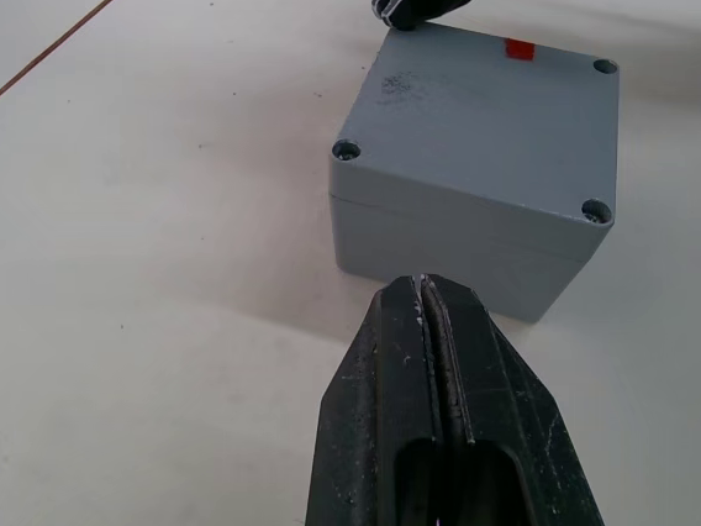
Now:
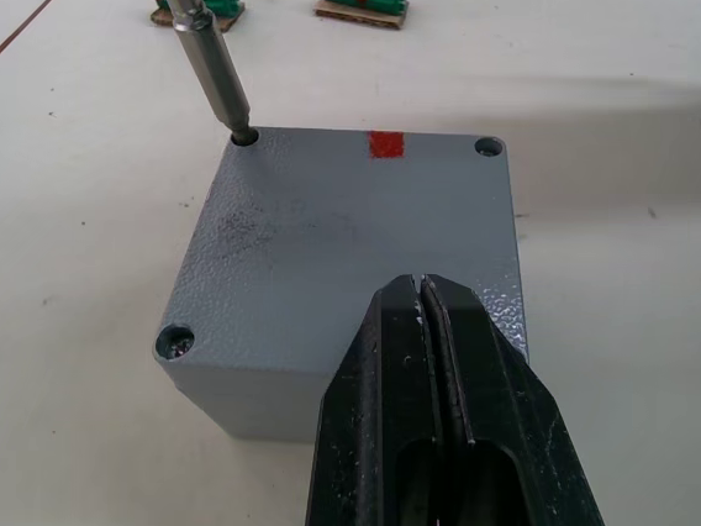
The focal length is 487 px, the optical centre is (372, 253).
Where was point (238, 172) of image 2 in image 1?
[399, 48]
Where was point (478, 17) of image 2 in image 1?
out of view
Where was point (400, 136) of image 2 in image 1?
[532, 46]
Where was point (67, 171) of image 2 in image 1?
[221, 50]
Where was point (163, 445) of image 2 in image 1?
[286, 265]
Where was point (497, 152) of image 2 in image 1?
[611, 72]
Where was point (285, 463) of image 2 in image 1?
hidden
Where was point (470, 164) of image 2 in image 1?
[587, 78]
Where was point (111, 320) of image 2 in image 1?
[251, 168]
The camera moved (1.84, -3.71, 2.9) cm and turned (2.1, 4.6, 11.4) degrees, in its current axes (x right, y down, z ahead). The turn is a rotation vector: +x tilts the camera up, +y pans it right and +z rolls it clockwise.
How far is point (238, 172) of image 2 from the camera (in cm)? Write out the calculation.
Same point in image 1: (399, 48)
Lens distortion: small
Corrected for the turn = (399, 48) rotated by (-2.1, -4.6, -11.4) degrees = (321, 71)
Shift in y = 71 − 172 = -101 px
Pixels from centre = 71 − 253 = -182 px
Depth = (focal length × move down − pixels from centre × move ahead) ÷ shift = (487 × (-3.71) − (-182) × 2.9) ÷ (-101) = (-1806.77 − (-527.8)) ÷ (-101) = -1278.97 ÷ (-101) = 12.7 cm
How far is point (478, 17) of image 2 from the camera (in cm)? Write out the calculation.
Same point in image 1: out of view, so can't triangulate
Depth ≈ 26.8 cm
